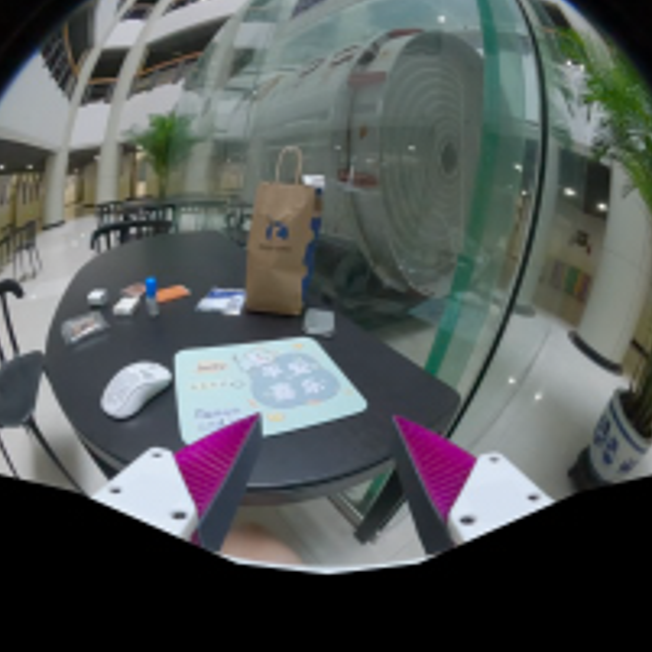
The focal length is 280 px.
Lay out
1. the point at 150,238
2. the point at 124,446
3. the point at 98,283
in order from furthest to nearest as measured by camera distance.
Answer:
the point at 150,238, the point at 98,283, the point at 124,446

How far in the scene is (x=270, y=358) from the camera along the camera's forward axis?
482 millimetres

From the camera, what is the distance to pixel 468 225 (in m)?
0.430

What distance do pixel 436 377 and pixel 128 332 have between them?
610 mm

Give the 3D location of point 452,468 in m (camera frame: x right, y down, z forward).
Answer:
(0.053, 0.060, 0.100)

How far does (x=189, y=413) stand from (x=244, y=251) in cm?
89.9

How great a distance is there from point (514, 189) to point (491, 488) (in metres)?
0.455

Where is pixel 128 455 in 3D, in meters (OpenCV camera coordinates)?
(-0.235, 0.157, 0.246)

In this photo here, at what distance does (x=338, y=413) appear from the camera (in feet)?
1.267

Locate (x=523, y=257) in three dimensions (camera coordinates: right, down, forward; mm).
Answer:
(312, -105, 357)

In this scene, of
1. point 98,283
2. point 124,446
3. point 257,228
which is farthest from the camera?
point 98,283

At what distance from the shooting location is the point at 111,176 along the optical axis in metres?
4.549

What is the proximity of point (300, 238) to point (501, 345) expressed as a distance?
1.443 feet

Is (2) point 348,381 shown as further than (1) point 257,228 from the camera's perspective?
No

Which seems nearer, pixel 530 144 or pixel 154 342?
pixel 530 144

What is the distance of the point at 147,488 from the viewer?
72 millimetres

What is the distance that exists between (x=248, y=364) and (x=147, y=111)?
16.552 feet

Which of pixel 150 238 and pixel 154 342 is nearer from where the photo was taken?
pixel 154 342

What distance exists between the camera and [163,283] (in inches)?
27.89

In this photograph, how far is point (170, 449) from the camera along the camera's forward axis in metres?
0.278

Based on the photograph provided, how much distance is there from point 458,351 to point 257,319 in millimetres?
420

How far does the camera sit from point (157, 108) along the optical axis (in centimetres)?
286.8

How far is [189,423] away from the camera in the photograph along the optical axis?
1.054ft
